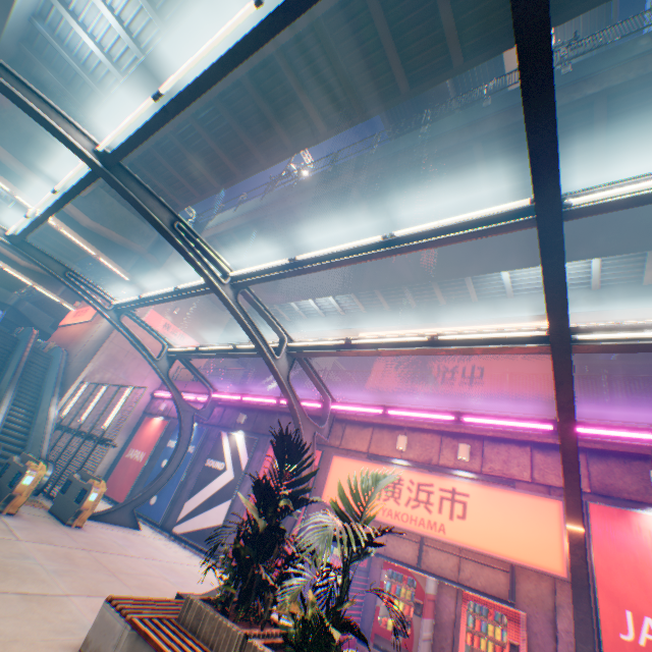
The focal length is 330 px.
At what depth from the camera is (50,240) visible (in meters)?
28.2

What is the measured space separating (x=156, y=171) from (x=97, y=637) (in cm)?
1966

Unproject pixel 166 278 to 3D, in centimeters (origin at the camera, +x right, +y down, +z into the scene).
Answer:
(-1097, -326, 2244)

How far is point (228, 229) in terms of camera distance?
20.0 metres

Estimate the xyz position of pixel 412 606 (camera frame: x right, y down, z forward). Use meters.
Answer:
(2.00, 6.51, 7.56)

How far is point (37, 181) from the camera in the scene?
17922mm

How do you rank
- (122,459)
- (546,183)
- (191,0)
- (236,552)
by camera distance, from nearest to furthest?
(546,183) < (236,552) < (191,0) < (122,459)

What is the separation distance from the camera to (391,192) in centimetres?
1455

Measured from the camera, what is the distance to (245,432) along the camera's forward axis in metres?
15.0

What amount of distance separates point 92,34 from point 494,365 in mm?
35799

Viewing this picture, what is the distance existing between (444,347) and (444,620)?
6608 mm

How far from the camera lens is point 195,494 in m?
14.1

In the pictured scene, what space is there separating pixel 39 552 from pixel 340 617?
7189mm

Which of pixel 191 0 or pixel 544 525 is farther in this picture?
pixel 191 0

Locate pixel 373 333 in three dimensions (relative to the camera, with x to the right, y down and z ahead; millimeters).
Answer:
(3201, 516, 22031)

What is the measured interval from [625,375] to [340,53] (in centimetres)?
1356

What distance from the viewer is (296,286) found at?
20.2 meters

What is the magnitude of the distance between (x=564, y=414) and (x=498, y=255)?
951 centimetres

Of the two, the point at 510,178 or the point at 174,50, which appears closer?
the point at 174,50

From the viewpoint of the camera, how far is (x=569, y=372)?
18.5 feet

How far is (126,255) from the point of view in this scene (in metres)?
22.2

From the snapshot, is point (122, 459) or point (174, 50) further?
point (122, 459)

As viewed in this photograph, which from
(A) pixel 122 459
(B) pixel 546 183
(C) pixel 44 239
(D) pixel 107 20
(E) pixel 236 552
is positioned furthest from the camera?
(C) pixel 44 239
